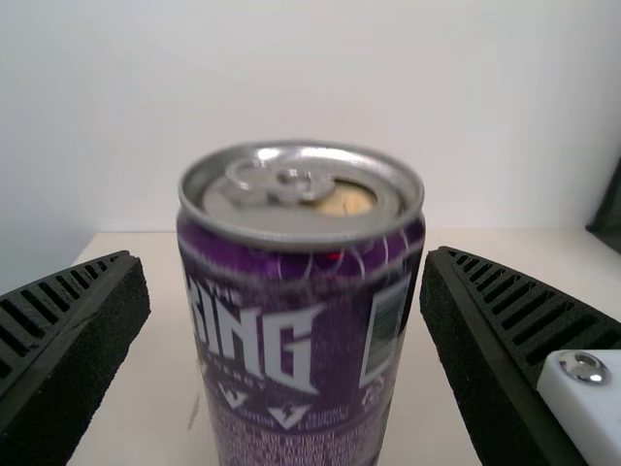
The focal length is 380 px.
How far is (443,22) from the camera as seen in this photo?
280 millimetres

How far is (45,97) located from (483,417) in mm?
352

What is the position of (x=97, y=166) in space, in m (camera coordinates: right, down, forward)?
(-0.182, -0.052, 0.320)

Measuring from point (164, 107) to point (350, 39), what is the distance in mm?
154

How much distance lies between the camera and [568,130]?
329mm

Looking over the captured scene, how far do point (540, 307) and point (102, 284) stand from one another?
0.345ft

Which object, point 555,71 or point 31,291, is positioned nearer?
point 31,291

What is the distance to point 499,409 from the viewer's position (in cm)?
6.9

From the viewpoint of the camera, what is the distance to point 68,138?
30.7cm

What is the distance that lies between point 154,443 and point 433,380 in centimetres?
15.3

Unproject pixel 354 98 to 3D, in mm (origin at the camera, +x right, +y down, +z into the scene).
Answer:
(36, -104, 305)

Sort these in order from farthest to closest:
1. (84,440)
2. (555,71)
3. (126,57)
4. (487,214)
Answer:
(487,214)
(555,71)
(126,57)
(84,440)

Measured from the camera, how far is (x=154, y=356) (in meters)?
0.226

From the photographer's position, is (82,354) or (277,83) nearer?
(82,354)

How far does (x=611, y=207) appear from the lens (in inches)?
14.03

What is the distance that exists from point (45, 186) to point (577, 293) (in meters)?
0.450

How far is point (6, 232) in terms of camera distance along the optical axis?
34.7cm

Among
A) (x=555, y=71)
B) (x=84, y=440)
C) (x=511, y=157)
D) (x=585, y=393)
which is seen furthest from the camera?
(x=511, y=157)

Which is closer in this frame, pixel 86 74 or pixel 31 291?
pixel 31 291

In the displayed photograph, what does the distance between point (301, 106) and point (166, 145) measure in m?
0.117

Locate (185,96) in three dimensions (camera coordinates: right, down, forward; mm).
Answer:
(-98, -102, 296)

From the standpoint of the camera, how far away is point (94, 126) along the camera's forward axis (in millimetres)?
304

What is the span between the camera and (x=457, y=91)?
0.306 m
